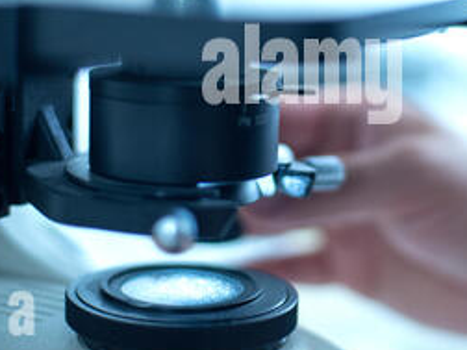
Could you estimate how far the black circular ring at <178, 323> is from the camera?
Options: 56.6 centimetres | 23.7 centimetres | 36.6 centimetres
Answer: 36.6 centimetres
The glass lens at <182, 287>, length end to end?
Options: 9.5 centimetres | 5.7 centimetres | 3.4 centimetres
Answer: 3.4 centimetres
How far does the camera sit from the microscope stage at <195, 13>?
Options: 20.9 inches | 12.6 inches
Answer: 12.6 inches
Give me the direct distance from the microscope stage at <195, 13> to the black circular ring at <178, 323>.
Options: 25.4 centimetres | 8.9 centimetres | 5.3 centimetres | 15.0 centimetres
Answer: 8.9 centimetres
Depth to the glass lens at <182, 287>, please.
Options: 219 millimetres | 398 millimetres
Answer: 398 millimetres
